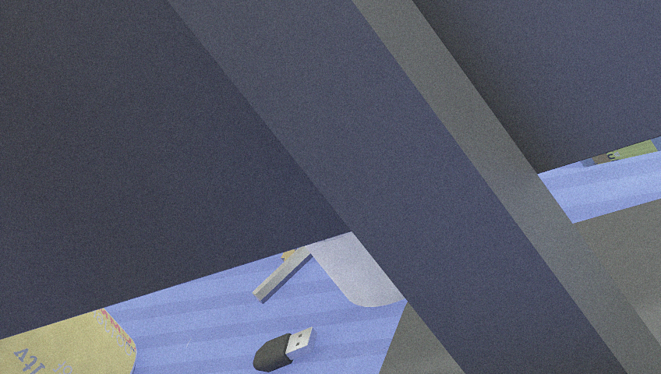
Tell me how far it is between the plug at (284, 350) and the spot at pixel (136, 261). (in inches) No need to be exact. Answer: Straight line: 5 inches.
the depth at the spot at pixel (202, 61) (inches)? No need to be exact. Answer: It's roughly 23 inches from the lens.
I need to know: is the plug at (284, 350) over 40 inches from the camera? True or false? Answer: False
